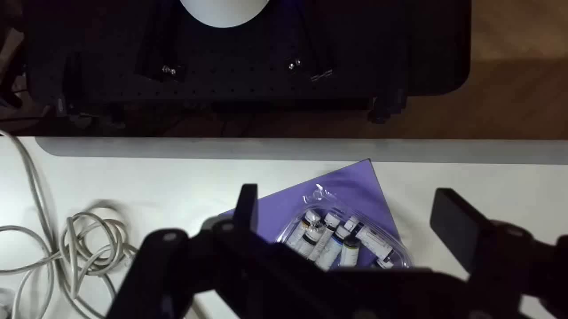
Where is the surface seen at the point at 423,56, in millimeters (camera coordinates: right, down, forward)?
(190, -145, 452)

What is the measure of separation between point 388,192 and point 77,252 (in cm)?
54.1

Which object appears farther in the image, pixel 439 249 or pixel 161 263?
pixel 439 249

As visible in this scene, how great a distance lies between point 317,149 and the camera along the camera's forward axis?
511 mm

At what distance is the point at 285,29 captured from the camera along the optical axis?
47.2 cm

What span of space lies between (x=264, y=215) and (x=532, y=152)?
406mm

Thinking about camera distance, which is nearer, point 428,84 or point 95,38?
point 428,84

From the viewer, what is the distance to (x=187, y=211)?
0.546m

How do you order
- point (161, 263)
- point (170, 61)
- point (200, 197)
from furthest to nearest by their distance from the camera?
1. point (200, 197)
2. point (170, 61)
3. point (161, 263)

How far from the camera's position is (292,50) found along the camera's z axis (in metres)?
0.471

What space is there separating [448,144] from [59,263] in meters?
0.688

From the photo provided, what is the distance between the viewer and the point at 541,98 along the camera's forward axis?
111.4 cm

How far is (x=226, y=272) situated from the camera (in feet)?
0.380

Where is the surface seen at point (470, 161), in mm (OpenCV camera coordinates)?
(271, 1, 480)

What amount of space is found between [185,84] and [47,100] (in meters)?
0.243

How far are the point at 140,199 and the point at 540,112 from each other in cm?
127.6

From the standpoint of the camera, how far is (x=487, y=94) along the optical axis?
44.75 inches

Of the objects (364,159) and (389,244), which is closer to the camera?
(389,244)

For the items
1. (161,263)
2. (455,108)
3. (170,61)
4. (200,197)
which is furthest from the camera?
(455,108)

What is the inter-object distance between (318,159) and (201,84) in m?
0.213

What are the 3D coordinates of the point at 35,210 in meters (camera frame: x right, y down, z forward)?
(-0.450, 0.089, 0.585)

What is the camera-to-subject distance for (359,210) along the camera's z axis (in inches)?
19.66

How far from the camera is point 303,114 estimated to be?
122.1cm
